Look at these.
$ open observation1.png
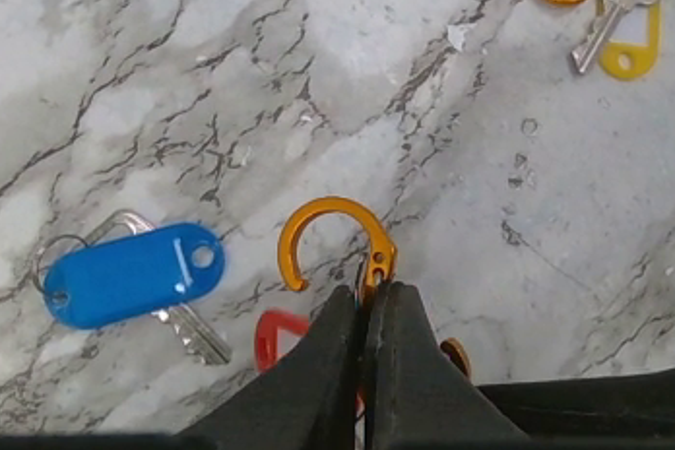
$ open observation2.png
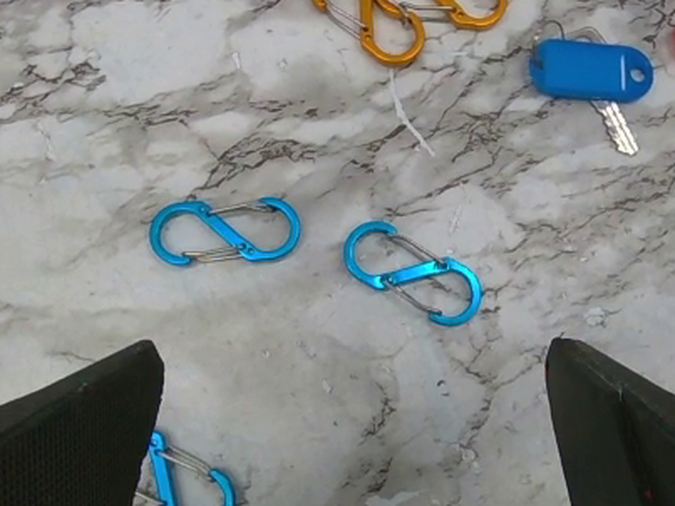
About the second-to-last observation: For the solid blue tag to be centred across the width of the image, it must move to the right.
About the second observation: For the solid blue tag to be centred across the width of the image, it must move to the left.
